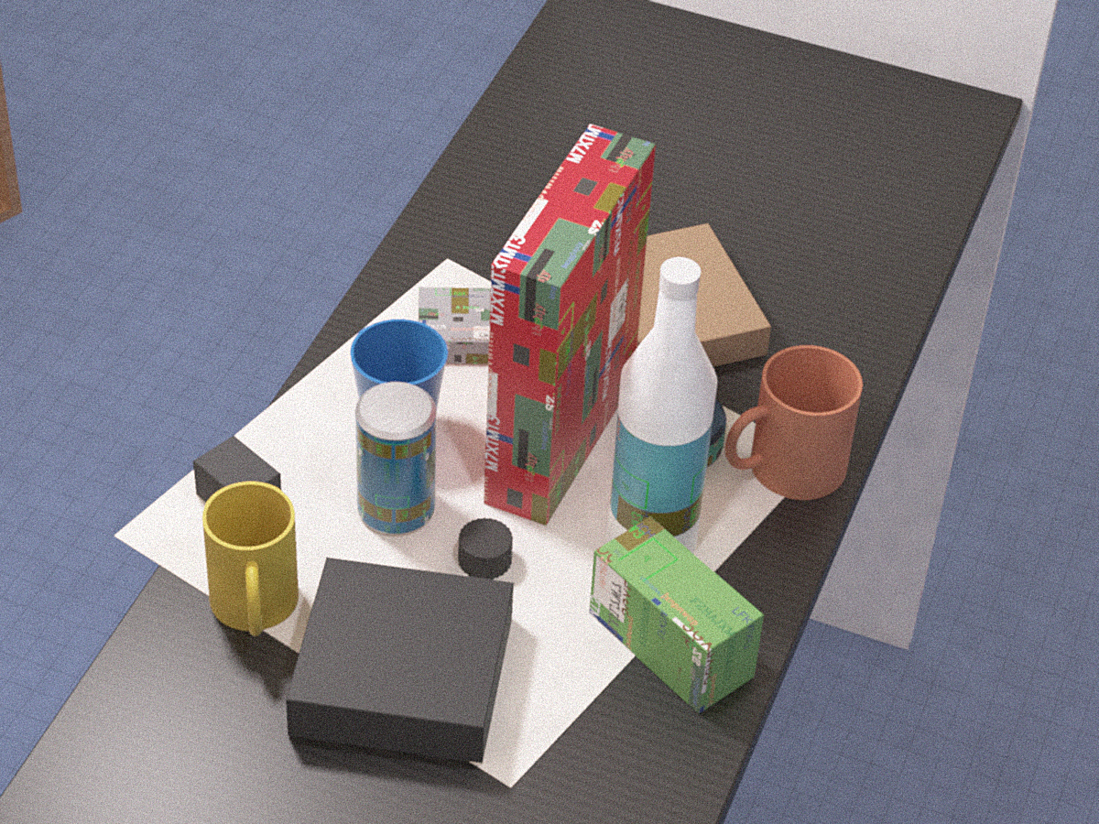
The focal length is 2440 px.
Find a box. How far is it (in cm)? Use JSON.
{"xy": [401, 660], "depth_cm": 189.3}
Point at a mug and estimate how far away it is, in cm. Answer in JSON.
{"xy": [251, 573], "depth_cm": 189.6}
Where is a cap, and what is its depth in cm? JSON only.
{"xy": [484, 548], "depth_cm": 200.2}
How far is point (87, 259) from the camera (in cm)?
359.3
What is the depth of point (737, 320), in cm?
219.7
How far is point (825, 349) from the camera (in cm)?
207.8
